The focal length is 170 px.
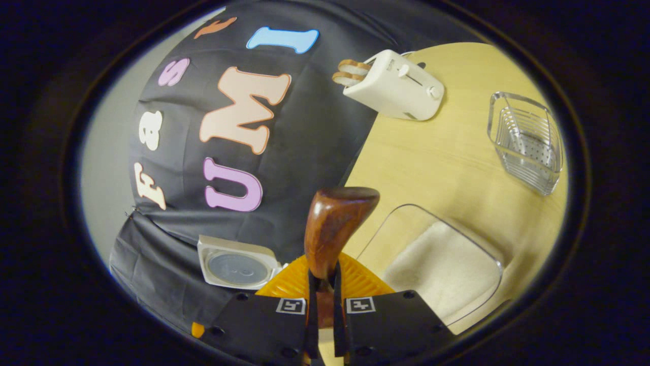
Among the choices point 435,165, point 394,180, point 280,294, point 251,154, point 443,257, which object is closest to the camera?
point 280,294

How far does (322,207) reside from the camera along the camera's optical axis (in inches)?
2.93

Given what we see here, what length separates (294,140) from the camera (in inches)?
23.68

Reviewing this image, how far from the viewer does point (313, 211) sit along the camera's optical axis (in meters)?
0.079

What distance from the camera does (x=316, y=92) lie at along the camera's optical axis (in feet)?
1.713

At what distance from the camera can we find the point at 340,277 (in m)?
0.094

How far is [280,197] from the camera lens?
70.7 cm

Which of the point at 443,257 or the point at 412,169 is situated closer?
the point at 443,257

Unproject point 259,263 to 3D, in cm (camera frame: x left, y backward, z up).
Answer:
(17.5, -37.0, -23.2)

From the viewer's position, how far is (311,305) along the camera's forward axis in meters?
0.065

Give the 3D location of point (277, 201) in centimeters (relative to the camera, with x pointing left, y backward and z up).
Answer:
(21.5, -71.3, -7.4)

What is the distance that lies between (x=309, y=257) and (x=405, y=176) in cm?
32.2

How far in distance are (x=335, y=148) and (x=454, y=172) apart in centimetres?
48.3

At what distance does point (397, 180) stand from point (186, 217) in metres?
0.940

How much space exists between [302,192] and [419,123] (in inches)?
21.52

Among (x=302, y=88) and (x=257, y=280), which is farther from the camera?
(x=302, y=88)

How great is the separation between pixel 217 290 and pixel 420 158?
1262 millimetres

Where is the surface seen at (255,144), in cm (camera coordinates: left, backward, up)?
(27.2, -58.1, 18.8)

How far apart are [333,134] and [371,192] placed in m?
0.585

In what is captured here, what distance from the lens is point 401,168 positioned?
0.359m

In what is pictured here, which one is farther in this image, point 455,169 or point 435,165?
point 435,165

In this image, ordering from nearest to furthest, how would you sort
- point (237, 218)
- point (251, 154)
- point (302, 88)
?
point (302, 88)
point (251, 154)
point (237, 218)

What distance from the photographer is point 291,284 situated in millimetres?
86
